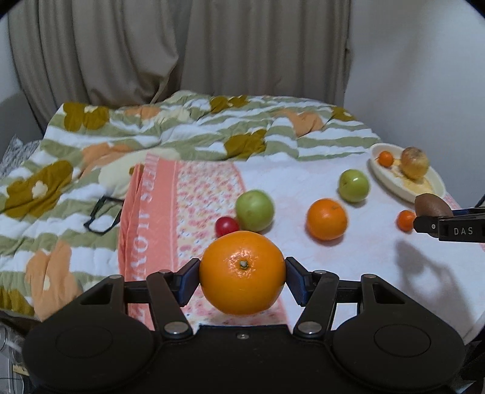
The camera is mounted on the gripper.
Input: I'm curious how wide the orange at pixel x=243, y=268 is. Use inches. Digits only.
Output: 2.1
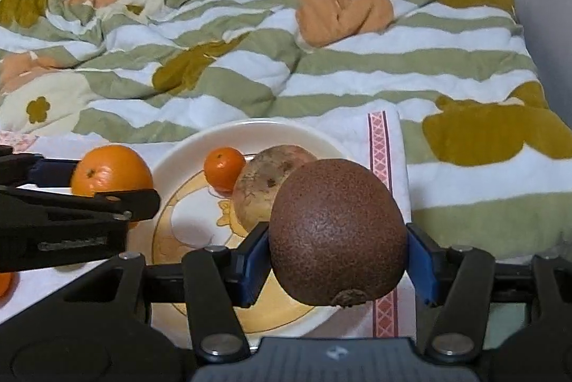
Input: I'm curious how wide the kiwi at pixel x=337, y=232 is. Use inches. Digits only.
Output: 1.8
